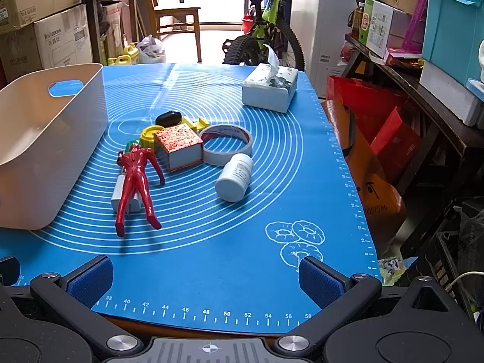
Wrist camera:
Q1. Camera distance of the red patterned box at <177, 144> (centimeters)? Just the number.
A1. 38.3

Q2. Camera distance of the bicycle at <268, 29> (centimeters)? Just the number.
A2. 102.5

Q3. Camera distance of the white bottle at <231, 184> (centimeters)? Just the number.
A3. 33.5

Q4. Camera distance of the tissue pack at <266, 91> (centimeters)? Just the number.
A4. 50.1

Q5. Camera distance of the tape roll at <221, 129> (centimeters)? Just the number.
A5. 45.5

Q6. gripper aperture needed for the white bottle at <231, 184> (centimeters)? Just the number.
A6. 3.5

